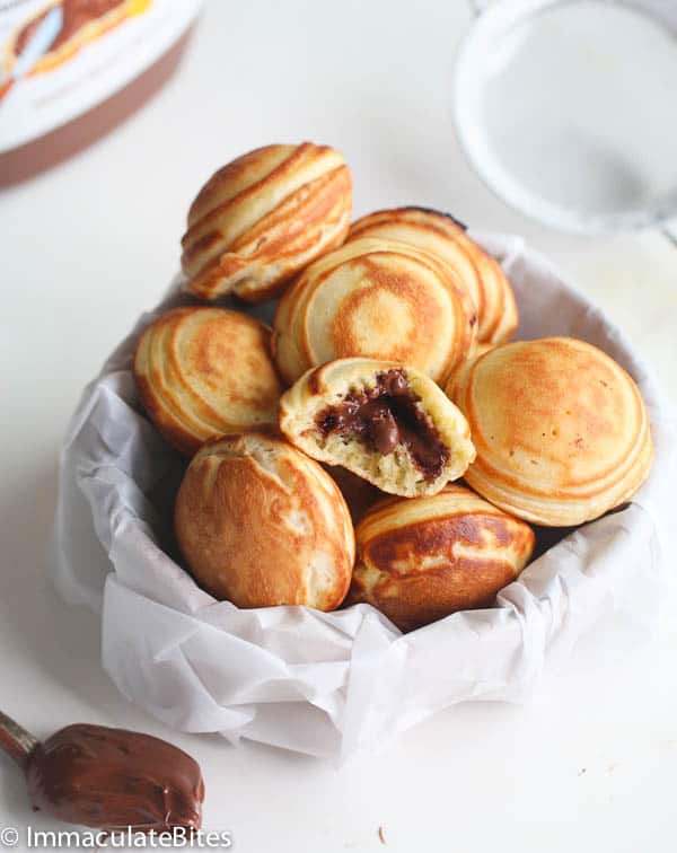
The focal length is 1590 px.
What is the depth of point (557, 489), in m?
0.38
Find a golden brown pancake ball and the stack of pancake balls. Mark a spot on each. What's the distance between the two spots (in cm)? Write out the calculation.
Golden brown pancake ball: pixel (553, 430), depth ≈ 37.8 cm
Stack of pancake balls: pixel (368, 404), depth ≈ 37.7 cm
Offset in the image plane ≈ 4.4 cm
Depth offset = 37.8 − 37.7 = 0.1 cm
Straight-line distance = √(offset in the image plane² + depth offset²) = √(4.4² + 0.1²) = 4.4 cm
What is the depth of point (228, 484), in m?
0.37
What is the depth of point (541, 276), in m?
0.43
